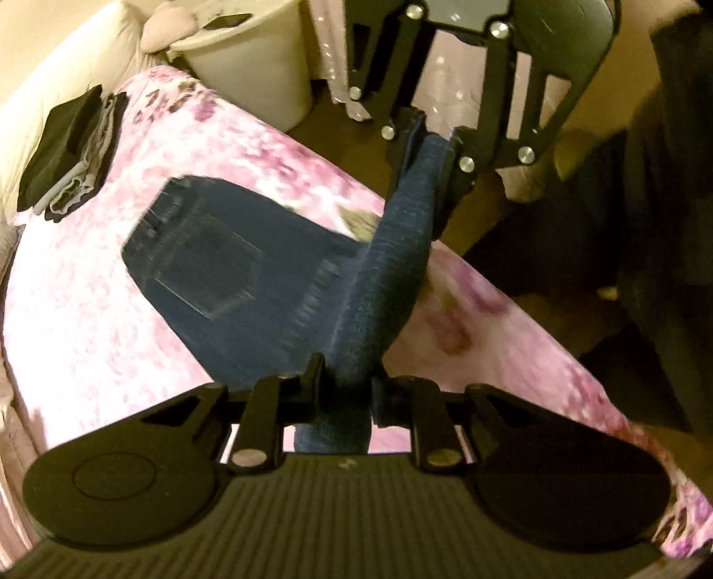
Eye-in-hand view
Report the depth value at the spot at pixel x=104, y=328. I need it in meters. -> Approx. 0.405 m
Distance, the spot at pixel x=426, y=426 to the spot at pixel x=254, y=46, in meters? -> Approx. 1.135 m
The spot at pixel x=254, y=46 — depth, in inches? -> Approx. 31.3 in
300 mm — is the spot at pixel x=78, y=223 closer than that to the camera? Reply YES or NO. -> NO
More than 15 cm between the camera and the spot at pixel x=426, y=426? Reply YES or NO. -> NO
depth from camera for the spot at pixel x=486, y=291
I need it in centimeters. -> Approx. 34.6 cm
